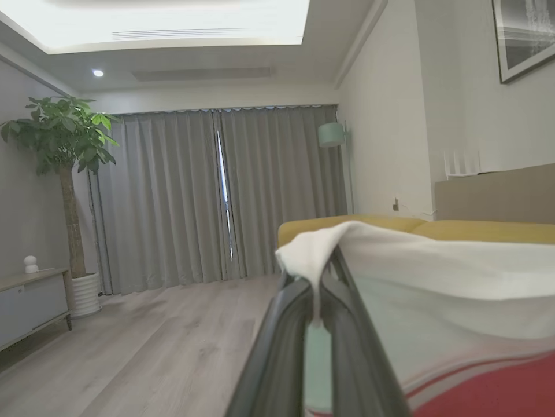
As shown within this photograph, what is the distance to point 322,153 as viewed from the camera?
3.535m

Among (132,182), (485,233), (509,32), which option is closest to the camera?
(485,233)

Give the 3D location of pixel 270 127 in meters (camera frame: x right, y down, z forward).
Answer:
(-0.071, -0.977, 3.509)

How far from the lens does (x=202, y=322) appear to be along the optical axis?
2.157 meters

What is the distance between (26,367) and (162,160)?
2.273 meters

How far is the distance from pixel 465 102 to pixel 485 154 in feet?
1.232

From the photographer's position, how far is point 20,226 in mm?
2426

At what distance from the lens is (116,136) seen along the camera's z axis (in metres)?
3.437

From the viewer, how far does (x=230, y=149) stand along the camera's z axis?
3482 mm

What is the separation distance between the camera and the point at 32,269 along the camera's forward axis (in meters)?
2.291

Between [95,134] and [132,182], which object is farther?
[132,182]

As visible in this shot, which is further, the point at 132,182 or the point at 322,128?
the point at 132,182

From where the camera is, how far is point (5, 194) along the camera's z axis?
2330mm

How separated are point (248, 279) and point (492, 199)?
2671 mm

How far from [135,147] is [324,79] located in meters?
2.359

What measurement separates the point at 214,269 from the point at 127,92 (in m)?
2.211

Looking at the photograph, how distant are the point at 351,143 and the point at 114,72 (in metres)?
2.544

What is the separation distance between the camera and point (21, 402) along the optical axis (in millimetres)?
1379

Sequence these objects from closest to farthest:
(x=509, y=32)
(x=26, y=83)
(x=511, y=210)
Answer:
1. (x=511, y=210)
2. (x=509, y=32)
3. (x=26, y=83)

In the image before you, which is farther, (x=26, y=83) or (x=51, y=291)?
(x=26, y=83)

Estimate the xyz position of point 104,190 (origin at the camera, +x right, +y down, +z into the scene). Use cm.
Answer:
(-192.4, -19.4, 340.8)

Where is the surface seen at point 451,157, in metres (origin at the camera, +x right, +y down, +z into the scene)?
(1.035, -0.306, 1.575)

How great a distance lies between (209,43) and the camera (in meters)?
2.620
